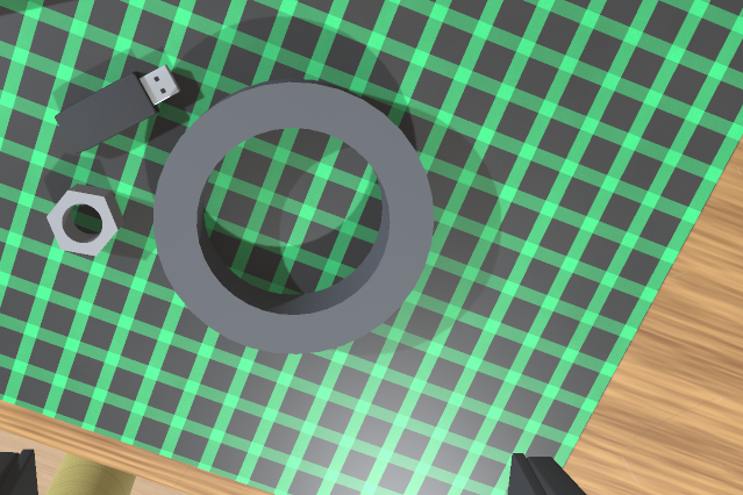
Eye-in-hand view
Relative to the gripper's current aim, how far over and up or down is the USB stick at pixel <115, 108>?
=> left 6.4 centimeters, up 3.8 centimeters
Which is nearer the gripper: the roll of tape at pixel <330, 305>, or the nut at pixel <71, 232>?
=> the roll of tape
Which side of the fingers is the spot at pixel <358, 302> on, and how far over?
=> right 3.4 centimeters
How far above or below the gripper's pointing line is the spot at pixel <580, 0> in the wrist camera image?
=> up 8.0 centimeters
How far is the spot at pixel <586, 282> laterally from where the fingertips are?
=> right 13.5 centimeters
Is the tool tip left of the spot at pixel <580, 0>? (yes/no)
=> yes
